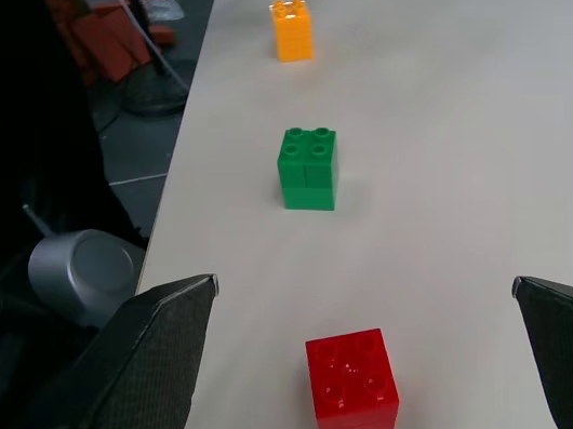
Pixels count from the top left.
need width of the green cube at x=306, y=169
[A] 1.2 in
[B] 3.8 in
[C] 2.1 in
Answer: [A]
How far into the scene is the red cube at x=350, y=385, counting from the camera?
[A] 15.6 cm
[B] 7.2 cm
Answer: [A]
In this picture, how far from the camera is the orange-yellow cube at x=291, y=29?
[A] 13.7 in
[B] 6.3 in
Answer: [A]
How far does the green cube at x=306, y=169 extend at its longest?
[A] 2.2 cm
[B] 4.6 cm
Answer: [B]
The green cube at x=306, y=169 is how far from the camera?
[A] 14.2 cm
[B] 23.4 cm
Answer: [B]
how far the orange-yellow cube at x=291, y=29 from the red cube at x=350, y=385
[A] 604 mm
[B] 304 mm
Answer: [B]
